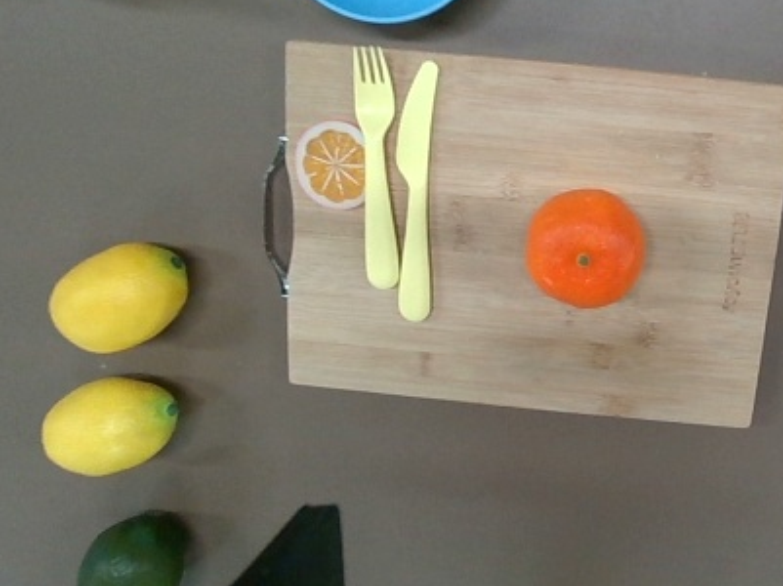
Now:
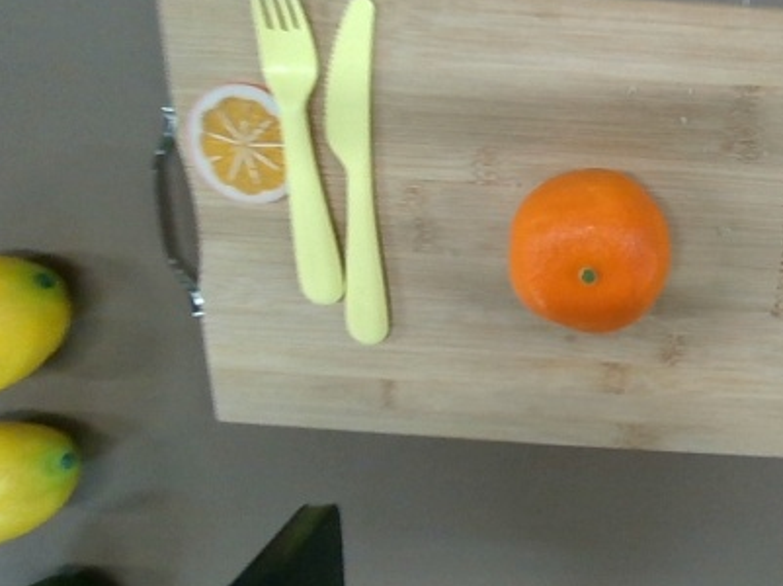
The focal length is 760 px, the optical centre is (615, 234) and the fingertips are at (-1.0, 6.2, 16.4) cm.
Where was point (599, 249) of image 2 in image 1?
[592, 240]
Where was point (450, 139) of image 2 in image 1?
[486, 166]
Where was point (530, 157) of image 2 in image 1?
[544, 180]
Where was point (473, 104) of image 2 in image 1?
[505, 141]
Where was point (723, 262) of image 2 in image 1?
[685, 265]
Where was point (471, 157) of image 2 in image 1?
[501, 179]
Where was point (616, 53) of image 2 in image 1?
[609, 107]
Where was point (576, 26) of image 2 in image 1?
[581, 87]
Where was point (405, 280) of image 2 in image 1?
[445, 272]
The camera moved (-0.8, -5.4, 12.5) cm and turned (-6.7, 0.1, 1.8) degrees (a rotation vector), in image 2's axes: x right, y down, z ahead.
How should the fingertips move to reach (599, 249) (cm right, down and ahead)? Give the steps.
In image 1: (592, 240)
Lens distortion: small
Corrected for the turn = (592, 240) rotated by (6.7, -0.1, -1.8) degrees = (589, 152)
Parallax in y = 152 - 249 = -97 px
Pixels from centre = 152 - 234 = -82 px
Depth = (focal length * move down - pixels from centre * move ahead) / parallax = (760 * (-5.4) - (-82) * 12.5) / (-97) = (-4104 - (-1025)) / (-97) = -3079 / (-97) = 31.7 cm
Right of the camera = (x - centre x) * depth / focal length = (599 - 615) * 31.7 / 760 = -0.7 cm
Down from the camera = (y - centre y) * depth / focal length = (249 - 234) * 31.7 / 760 = 0.6 cm
Offset = (right, down, depth) - fingertips = (-0.7, 0.6, 31.7) - (-1.0, 6.2, 16.4) = (0.3, -5.6, 15.3) cm
Between the fingers? no
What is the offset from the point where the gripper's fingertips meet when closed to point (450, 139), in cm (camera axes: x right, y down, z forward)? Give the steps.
In image 1: (486, 166)
Lens distortion: small
Corrected for the turn = (486, 166) rotated by (6.7, -0.1, -1.8) degrees = (479, 79)
Parallax in y = 79 - 139 = -60 px
Pixels from centre = 79 - 234 = -155 px
Depth = (focal length * move down - pixels from centre * move ahead) / parallax = (760 * (-5.4) - (-155) * 12.5) / (-60) = (-4104 - (-1937.5)) / (-60) = -2166.5 / (-60) = 36.1 cm
Right of the camera = (x - centre x) * depth / focal length = (450 - 615) * 36.1 / 760 = -7.8 cm
Down from the camera = (y - centre y) * depth / focal length = (139 - 234) * 36.1 / 760 = -4.5 cm
Offset = (right, down, depth) - fingertips = (-7.8, -4.5, 36.1) - (-1.0, 6.2, 16.4) = (-6.8, -10.7, 19.7) cm
Between the fingers? no
